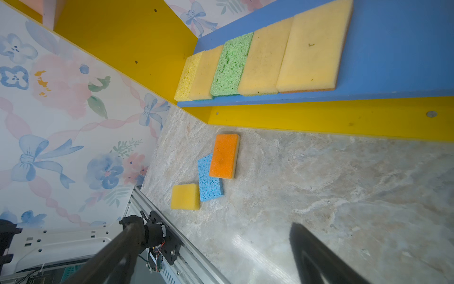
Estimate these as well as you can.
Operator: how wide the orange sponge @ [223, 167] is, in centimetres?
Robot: roughly 7.0 cm
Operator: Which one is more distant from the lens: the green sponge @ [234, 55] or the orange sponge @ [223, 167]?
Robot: the orange sponge
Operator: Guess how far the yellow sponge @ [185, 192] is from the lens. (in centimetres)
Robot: roughly 49.3 cm
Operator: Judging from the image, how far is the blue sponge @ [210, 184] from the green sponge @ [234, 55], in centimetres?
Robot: roughly 31.0 cm
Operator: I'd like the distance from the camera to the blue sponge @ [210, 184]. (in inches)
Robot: roughly 17.7 in
